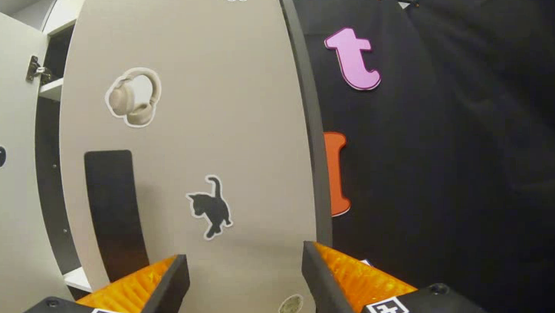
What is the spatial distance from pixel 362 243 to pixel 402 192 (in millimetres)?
263

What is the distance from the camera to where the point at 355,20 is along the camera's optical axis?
0.885 metres

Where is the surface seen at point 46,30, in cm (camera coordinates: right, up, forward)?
(-48.8, 31.7, 27.9)

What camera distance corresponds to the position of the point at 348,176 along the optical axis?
0.839m

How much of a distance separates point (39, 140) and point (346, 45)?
104.7 cm

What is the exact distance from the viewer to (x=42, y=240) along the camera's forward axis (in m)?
0.282

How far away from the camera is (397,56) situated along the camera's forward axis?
0.874 meters

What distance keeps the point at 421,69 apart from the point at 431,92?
0.391 feet

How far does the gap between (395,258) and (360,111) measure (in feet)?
2.213

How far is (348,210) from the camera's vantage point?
834 millimetres

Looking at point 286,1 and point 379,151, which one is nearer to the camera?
point 286,1

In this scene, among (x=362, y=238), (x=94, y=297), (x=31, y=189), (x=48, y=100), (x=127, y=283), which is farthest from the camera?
(x=362, y=238)

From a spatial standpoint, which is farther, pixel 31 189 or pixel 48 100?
pixel 48 100

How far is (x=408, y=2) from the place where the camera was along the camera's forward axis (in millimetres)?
904

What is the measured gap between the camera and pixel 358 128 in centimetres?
84.8

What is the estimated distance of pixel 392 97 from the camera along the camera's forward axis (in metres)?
0.860

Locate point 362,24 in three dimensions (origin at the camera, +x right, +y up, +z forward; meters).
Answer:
(0.399, 0.639, 0.884)

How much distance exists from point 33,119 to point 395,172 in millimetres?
1073

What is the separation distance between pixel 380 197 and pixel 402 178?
119 mm

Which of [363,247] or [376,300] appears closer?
[376,300]

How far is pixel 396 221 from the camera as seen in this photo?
84.1 cm

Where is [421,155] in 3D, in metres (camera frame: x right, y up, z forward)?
(0.573, -0.001, 0.847)

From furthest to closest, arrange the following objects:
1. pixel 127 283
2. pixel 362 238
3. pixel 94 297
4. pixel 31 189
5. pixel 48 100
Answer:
pixel 362 238 → pixel 48 100 → pixel 31 189 → pixel 127 283 → pixel 94 297
